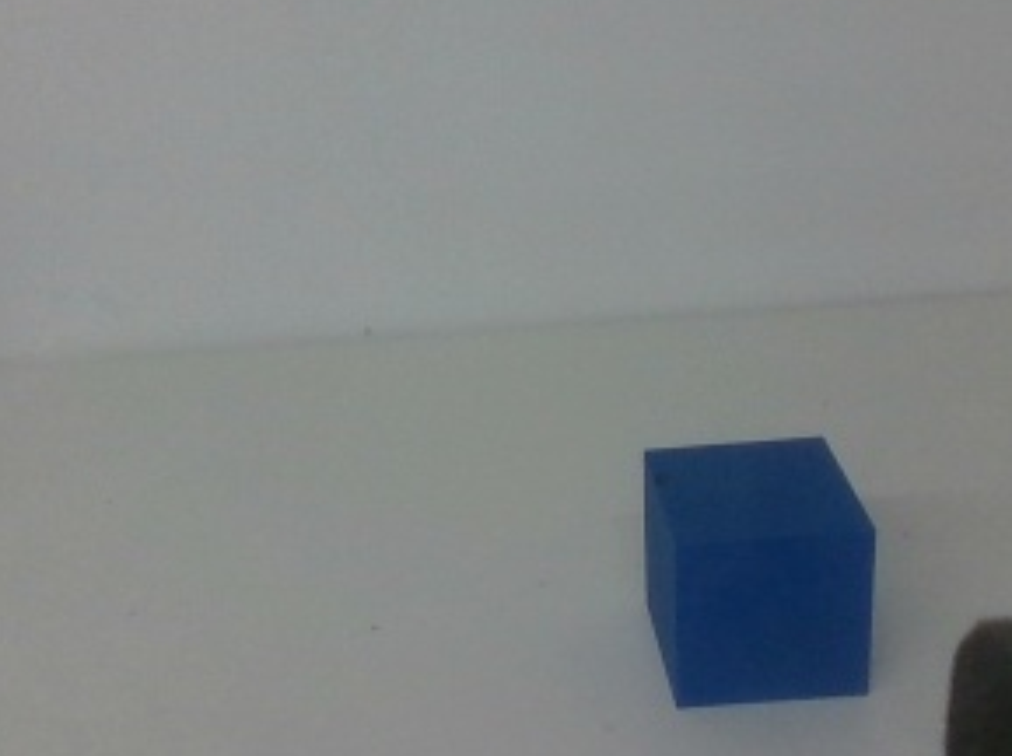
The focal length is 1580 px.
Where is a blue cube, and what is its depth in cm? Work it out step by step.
Pixel: (758, 523)
Edges: (752, 442), (769, 697)
Size in pixels = sqrt((769 - 752)^2 + (697 - 442)^2) = 256 px
True size ≈ 7.0 cm
Depth = focal length * true size / size in pixels = 1580 * 7.0 / 256 = 43.2 cm
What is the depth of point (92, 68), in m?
0.618
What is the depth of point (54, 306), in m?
0.660
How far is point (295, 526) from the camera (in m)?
0.527
